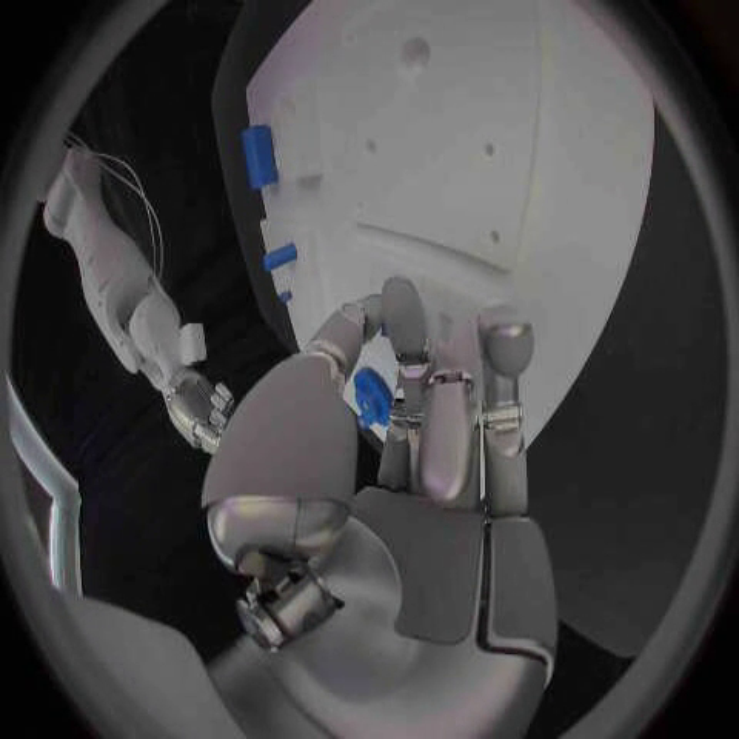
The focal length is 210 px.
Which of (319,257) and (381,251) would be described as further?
(319,257)

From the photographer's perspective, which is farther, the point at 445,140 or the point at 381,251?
the point at 381,251

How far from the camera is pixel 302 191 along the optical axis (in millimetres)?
162

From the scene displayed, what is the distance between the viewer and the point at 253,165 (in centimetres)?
15.7

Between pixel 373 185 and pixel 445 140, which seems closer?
pixel 445 140

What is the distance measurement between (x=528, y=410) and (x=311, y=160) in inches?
8.02

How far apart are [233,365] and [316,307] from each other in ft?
3.695

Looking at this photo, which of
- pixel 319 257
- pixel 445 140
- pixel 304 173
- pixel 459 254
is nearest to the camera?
pixel 445 140

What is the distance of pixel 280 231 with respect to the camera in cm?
22.2

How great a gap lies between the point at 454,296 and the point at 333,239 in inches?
4.37

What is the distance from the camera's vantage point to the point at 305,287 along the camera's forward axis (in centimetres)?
23.8

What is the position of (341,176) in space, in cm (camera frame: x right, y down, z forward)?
(-2.3, -11.0, 12.3)

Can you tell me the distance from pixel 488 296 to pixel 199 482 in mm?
1068

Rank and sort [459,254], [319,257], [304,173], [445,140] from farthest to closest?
[319,257] → [304,173] → [459,254] → [445,140]

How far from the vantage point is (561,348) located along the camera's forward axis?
7.6 cm

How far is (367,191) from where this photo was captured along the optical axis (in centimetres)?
11.4

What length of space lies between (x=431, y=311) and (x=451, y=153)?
73mm

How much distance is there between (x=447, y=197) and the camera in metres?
0.084

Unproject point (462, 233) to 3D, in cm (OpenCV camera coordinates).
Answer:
(4.3, -5.3, 8.7)

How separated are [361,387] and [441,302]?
130 millimetres

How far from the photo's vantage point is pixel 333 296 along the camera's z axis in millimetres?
207

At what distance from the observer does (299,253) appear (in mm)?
209

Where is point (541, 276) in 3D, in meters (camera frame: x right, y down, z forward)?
(0.073, -0.033, 0.071)
